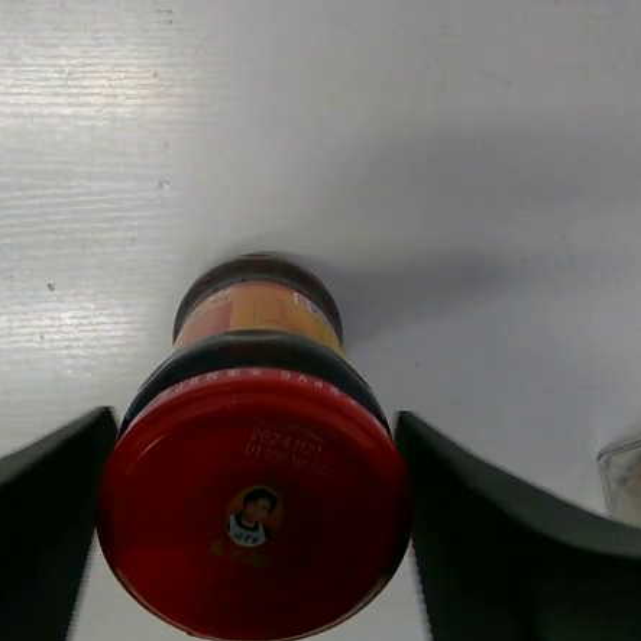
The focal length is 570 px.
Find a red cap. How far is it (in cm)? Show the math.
Position in the image: (255, 499)
Opposite edges: (99, 505), (410, 505)
Span in pixels = 410 − 99 = 311 px
True span ≈ 6.0 cm
Depth = focal length × true span / span in pixels = 570 × 6.0 / 311 = 11.0 cm
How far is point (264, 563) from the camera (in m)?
0.11
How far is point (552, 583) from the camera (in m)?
0.06
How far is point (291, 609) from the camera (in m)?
0.12
